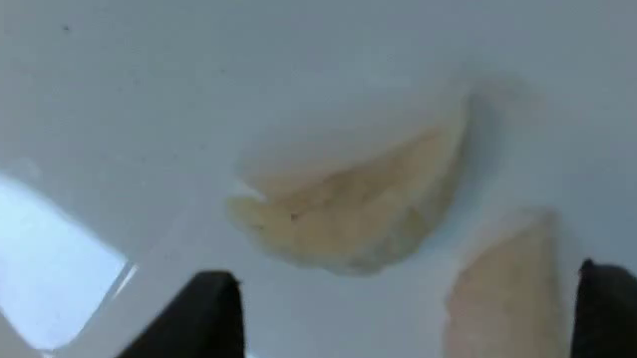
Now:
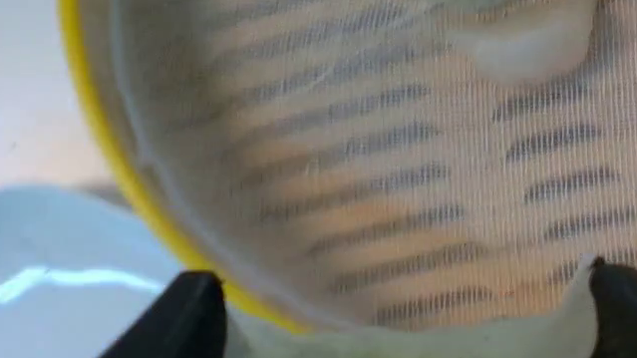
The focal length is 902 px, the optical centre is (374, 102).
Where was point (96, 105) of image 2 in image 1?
out of view
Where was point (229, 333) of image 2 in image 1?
on the gripper
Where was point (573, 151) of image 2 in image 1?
out of view
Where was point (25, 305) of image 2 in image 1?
out of view
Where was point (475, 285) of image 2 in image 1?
out of view
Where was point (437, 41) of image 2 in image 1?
out of view
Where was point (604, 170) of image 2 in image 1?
out of view
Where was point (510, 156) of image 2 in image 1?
out of view
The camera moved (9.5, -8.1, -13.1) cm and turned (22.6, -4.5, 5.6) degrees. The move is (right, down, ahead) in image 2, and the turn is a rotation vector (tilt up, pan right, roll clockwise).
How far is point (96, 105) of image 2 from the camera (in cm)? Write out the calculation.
In image 1: out of view, so can't triangulate
Depth by eye: about 26.2 cm
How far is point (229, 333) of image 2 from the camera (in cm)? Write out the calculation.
In image 1: it moves with the camera, so can't triangulate
Depth by eye: about 11.0 cm
